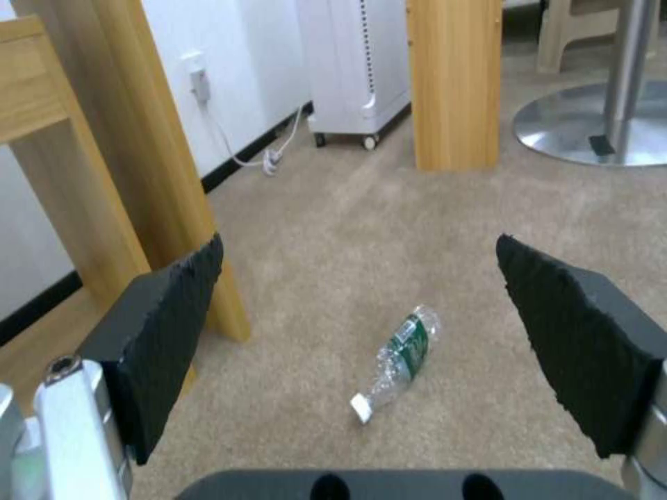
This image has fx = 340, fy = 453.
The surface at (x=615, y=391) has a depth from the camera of 0.076 m.
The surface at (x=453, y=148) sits 0.984 m from the camera.
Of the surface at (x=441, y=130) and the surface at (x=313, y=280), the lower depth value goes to the surface at (x=313, y=280).
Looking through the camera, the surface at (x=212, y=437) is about 0.556 m away.
